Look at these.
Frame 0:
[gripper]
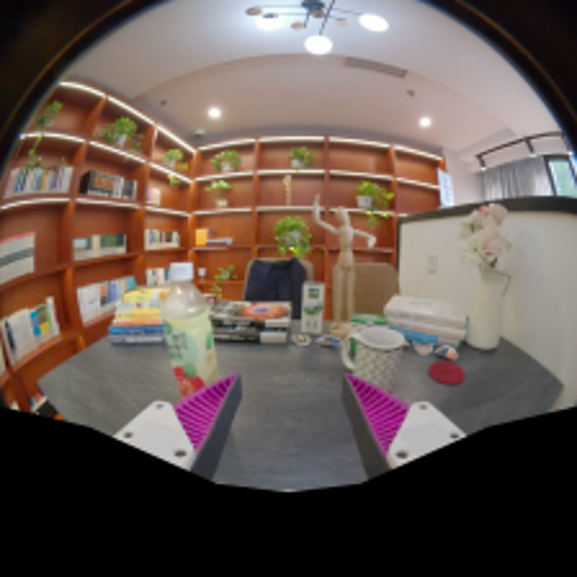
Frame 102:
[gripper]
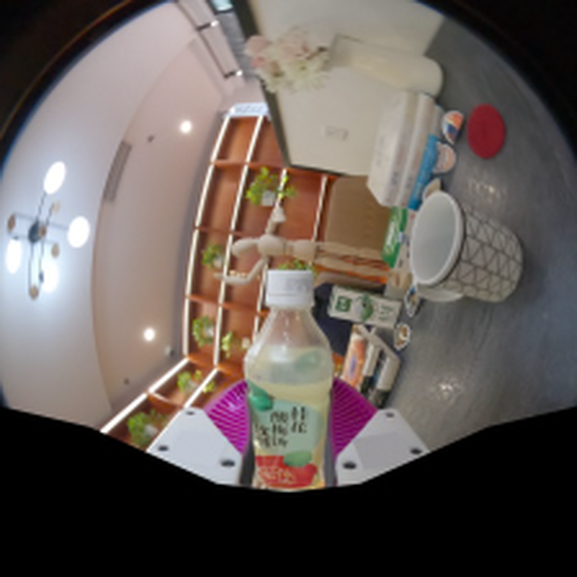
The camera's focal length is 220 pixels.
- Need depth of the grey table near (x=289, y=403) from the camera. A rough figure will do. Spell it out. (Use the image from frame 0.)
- twelve inches
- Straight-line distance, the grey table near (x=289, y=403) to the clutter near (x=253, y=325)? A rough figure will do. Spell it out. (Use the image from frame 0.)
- eleven inches
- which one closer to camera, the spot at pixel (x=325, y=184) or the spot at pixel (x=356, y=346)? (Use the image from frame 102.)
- the spot at pixel (x=356, y=346)
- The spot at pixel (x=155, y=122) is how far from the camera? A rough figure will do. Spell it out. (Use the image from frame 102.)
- fifty-two inches
